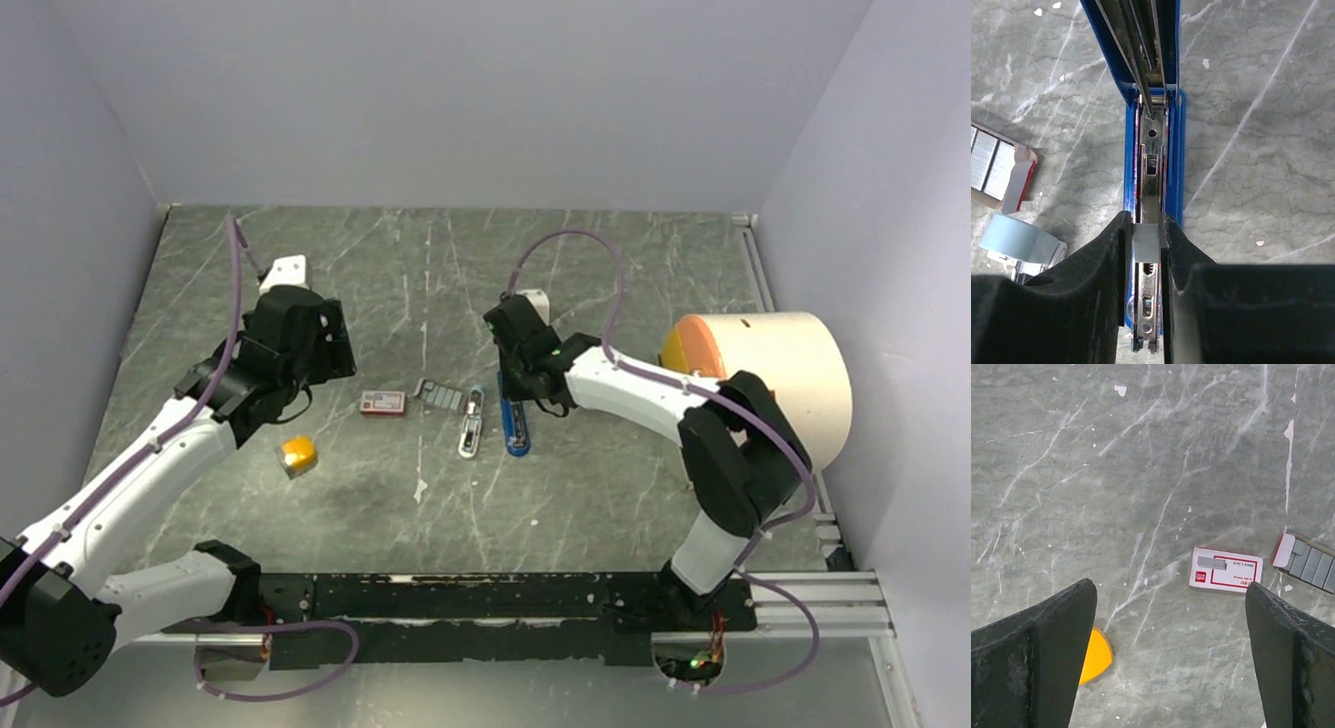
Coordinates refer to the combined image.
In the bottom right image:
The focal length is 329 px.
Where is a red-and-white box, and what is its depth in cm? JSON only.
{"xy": [1226, 569], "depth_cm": 31.2}
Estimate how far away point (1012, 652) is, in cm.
7.7
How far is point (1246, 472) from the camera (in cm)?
33.6
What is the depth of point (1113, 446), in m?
0.319
